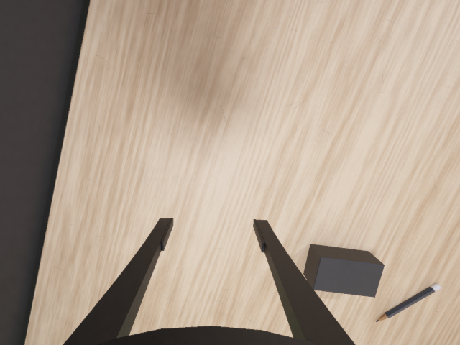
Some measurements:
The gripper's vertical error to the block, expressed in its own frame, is 17 centimetres down.
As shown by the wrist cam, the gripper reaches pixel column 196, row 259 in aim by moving down.
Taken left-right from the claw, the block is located 20 centimetres to the right.
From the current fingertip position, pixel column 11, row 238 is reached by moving 30 centimetres to the left, 12 centimetres down and 20 centimetres forward.
